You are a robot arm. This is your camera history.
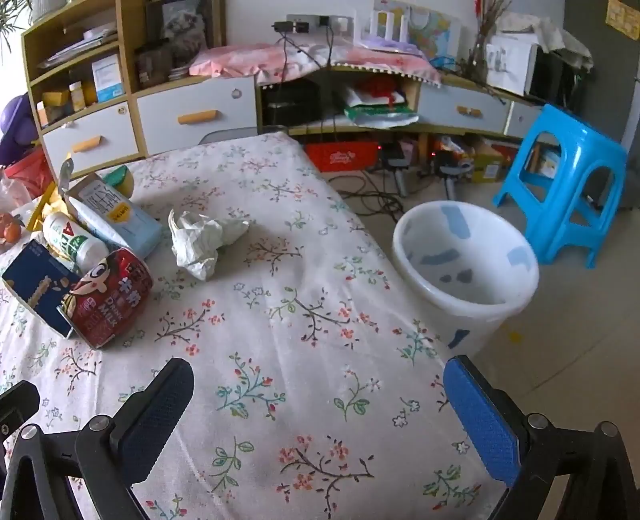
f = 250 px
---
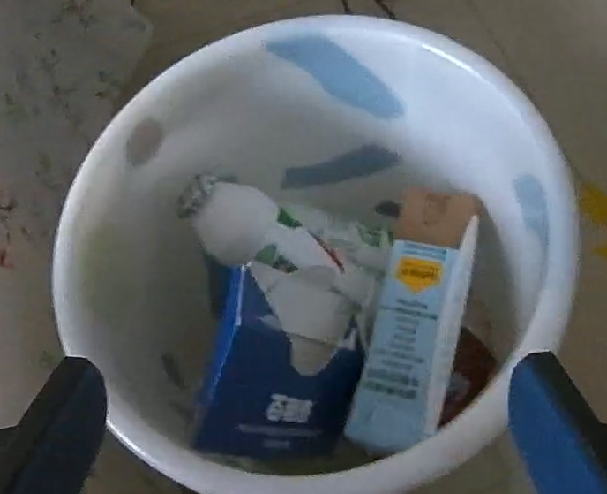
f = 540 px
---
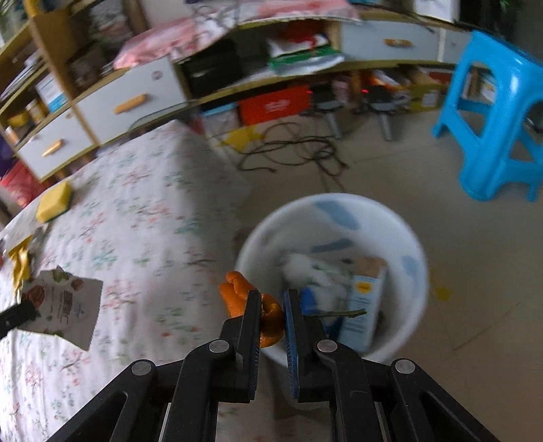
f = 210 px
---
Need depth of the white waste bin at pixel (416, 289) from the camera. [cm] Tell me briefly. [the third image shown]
Around 18.9 cm.
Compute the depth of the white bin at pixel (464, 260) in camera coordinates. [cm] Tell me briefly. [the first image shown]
Close to 38.9 cm.
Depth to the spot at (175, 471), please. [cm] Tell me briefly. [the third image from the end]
12.5 cm, roughly.
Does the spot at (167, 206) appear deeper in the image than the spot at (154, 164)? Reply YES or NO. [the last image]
NO
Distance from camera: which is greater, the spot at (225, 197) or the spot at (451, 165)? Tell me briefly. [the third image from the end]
The spot at (451, 165), it's more distant.
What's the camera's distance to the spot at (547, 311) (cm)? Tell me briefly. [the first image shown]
Depth: 54.4 cm.
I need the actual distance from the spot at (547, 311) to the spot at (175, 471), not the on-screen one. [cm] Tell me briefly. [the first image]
Roughly 82.4 cm in a straight line.
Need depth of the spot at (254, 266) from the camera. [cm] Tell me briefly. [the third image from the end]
That's 24.7 cm.
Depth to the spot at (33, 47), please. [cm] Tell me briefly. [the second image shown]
32.7 cm from the camera.
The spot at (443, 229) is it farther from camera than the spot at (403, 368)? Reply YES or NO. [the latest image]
YES
